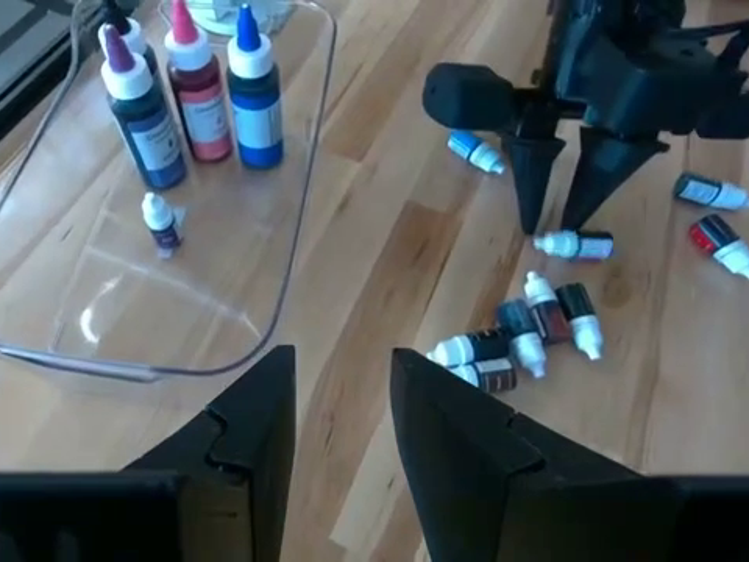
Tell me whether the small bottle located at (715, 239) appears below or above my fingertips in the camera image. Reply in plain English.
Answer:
The small bottle located at (715, 239) appears above the fingertips in the camera image.
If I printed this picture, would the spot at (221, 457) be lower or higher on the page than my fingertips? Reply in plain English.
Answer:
In the picture, the spot at (221, 457) appears lower than the fingertips.
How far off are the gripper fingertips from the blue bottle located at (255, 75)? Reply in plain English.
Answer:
I estimate 10.2 inches.
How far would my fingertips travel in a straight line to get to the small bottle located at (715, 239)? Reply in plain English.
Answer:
14.2 inches away.
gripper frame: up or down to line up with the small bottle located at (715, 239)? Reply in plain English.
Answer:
Move down.
